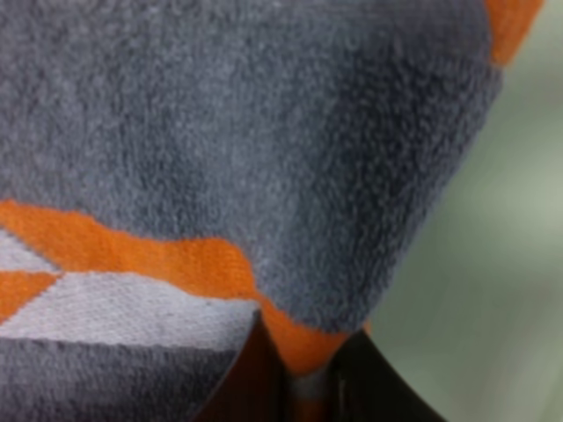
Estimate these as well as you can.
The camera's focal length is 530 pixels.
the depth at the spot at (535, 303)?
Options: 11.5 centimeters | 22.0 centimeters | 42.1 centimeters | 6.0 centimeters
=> 22.0 centimeters
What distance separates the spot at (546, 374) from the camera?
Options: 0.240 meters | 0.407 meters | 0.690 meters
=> 0.240 meters
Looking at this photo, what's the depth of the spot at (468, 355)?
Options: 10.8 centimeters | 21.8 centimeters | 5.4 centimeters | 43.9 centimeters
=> 21.8 centimeters
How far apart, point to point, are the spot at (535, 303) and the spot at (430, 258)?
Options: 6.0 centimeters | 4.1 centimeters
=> 6.0 centimeters
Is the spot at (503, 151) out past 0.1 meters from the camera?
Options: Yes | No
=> Yes
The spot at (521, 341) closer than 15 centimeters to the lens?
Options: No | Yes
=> No
